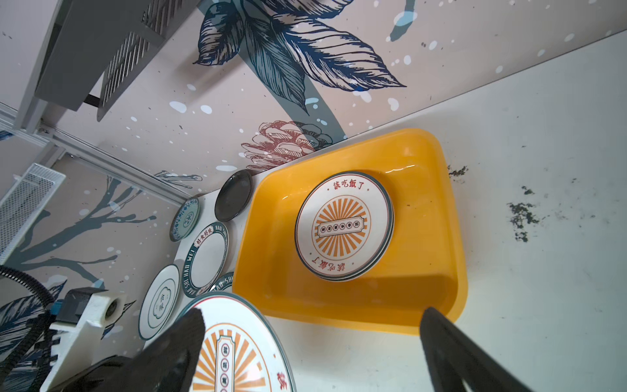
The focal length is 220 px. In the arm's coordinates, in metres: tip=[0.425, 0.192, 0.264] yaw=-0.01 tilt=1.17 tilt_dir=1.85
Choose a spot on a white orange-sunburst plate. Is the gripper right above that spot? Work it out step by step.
White orange-sunburst plate: at (345, 221)
Spot straight below the gripper: (427, 342)
Gap right in the image ≈ -0.079 m
Gap up in the image ≈ 0.165 m
Image right, in the arm's axes = (cos(yaw), sin(yaw)) = (cos(-0.01), sin(-0.01)) = (1.000, -0.010)
Image up, in the arm's axes = (-sin(yaw), cos(yaw)) = (0.010, 1.000)
Move = gap right · image right + gap up · image up = -0.079 · (1.000, -0.010) + 0.165 · (0.010, 1.000) = (-0.077, 0.166) m
Target = tip + move = (0.425, 0.192) + (-0.077, 0.166) = (0.348, 0.358) m
Distance to move = √((-0.077)² + 0.166²) = 0.183 m
Lined up (within 0.02 m)? 0.183 ≥ 0.02, so no
